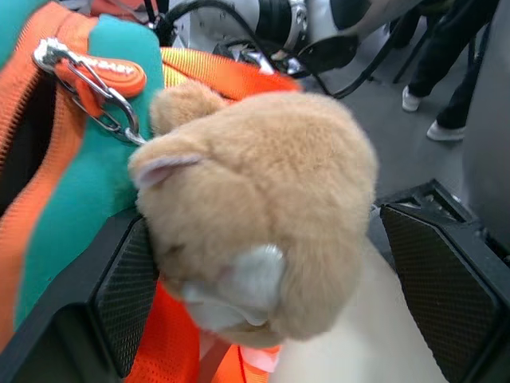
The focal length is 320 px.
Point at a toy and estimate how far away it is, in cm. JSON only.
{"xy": [256, 187], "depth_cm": 7.8}
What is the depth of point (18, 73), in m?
0.097
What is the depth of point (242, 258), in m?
0.076
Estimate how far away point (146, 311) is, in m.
0.079
